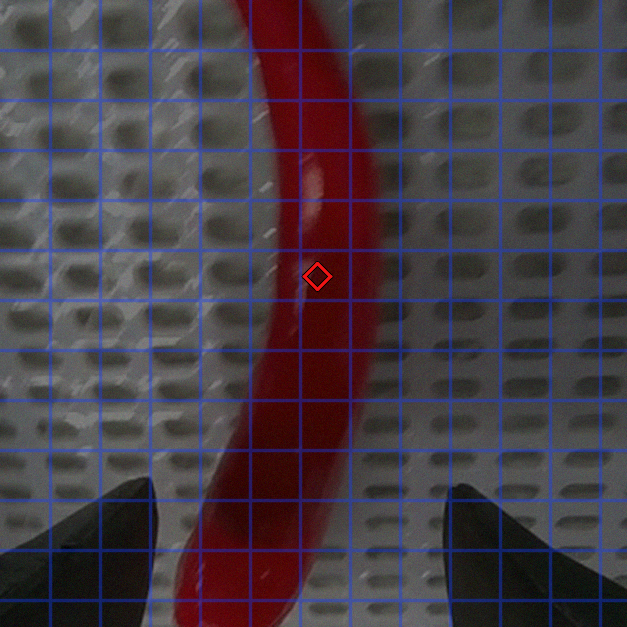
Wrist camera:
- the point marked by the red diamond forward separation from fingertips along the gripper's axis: 1.1 inches
